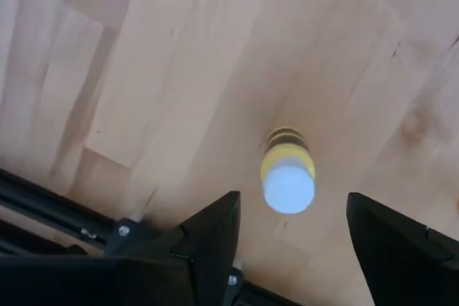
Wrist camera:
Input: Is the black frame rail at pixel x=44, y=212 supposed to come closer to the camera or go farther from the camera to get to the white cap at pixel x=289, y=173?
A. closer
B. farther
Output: A. closer
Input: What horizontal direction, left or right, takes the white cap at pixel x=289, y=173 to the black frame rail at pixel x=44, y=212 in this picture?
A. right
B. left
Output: B. left
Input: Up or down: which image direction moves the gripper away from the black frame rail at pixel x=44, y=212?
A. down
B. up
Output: B. up
